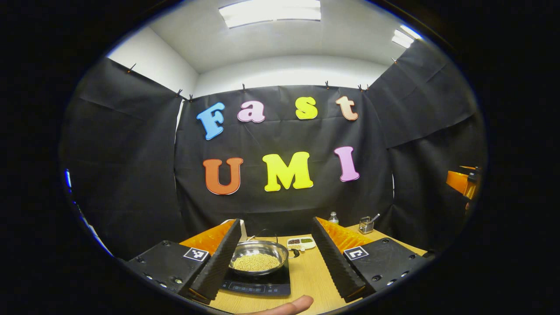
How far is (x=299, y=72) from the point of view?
1509 mm

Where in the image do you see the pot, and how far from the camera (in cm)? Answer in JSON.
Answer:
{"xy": [258, 257], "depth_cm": 46.4}

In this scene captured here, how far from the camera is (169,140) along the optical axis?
33.64 inches

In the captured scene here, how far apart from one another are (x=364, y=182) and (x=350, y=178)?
125mm

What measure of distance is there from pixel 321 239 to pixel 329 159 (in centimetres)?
92.9

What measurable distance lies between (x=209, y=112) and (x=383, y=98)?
1531mm

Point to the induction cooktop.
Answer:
(258, 284)

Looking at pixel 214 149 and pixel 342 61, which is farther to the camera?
pixel 342 61

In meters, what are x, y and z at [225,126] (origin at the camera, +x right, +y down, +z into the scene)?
(-0.408, -0.298, 1.015)

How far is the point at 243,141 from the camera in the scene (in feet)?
3.29

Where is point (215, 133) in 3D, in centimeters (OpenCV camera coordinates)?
(-49.5, -23.6, 100.5)

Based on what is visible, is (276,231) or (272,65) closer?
(276,231)

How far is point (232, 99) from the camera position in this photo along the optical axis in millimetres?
1057

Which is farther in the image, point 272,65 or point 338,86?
point 272,65

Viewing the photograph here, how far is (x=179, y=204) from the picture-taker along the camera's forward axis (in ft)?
2.75

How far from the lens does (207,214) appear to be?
877mm

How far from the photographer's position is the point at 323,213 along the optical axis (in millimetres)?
862

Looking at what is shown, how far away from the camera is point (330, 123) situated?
1.03m

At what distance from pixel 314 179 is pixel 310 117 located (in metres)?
0.55
